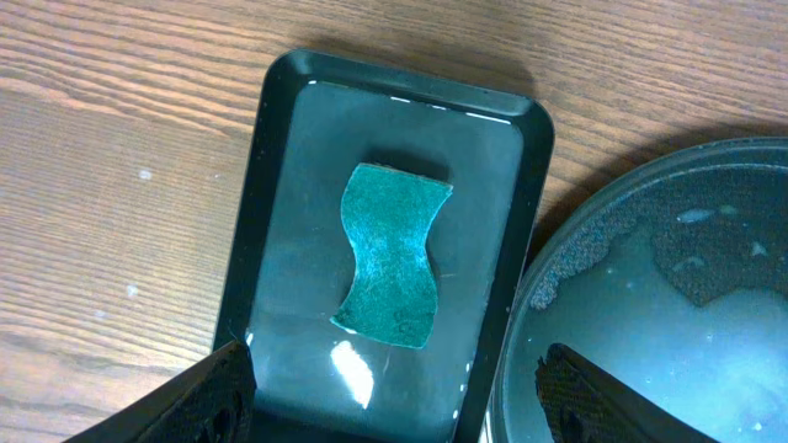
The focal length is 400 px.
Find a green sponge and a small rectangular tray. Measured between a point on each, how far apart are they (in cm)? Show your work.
Green sponge: pixel (392, 198), depth ≈ 26.2 cm
Small rectangular tray: pixel (349, 112), depth ≈ 29.0 cm
Offset across the image ≈ 7.1 cm
Depth offset = 29.0 - 26.2 = 2.8 cm
Straight-line distance = √(offset across the image² + depth offset²) = √(7.1² + 2.8²) = 7.6 cm
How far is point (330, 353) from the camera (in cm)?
30.1
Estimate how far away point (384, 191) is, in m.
0.262
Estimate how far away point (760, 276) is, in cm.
28.1
